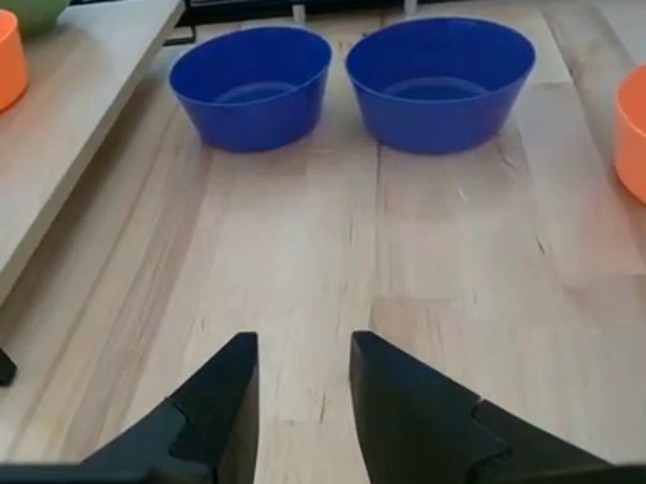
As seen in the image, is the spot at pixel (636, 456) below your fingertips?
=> yes
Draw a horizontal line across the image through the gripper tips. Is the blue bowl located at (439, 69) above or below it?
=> above
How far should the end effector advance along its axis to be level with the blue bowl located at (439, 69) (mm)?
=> about 353mm
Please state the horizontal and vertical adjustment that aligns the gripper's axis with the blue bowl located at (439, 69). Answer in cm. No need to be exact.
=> 13cm to the right, 6cm up
